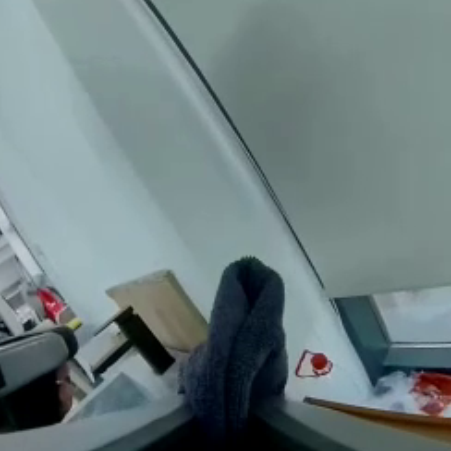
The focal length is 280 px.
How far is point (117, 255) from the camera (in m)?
0.685
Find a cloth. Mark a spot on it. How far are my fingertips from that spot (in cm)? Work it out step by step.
Where the fingertips would meet: at (213, 391), depth ≈ 10.7 cm
Cloth: at (239, 370), depth ≈ 8.7 cm
Forward = object depth − fingertip depth = 8.7 − 10.7 = -2.0 cm
Right of the fingertips ≈ 1.0 cm
Down from the fingertips ≈ -1.7 cm
Total distance = √(forward² + right² + down²) = √((-2.0)² + 1.0² + (-1.7)²) = 2.8 cm
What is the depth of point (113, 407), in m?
0.726
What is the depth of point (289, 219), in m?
0.547
